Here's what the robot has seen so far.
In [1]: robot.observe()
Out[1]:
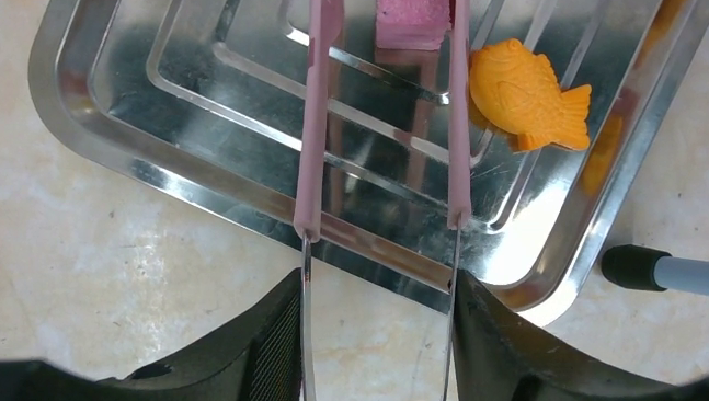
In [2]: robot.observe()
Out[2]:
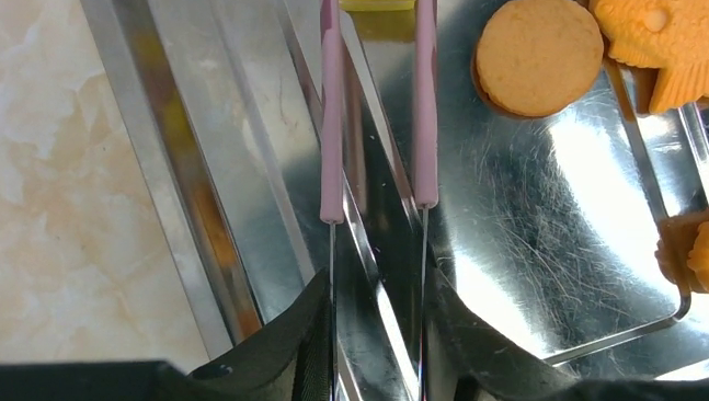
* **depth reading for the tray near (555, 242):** 6.7 inches.
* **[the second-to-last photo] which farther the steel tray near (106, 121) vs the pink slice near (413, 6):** The steel tray.
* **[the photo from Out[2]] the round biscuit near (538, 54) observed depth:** 6.4 inches.
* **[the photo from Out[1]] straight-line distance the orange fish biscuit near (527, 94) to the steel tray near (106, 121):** 7.2 inches.
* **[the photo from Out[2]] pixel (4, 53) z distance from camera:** 7.5 inches.
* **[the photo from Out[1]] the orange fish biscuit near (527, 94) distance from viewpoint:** 7.7 inches.
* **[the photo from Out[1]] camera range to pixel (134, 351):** 8.9 inches.
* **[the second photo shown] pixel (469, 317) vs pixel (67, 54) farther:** Pixel (67, 54).
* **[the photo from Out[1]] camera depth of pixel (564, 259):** 8.3 inches.
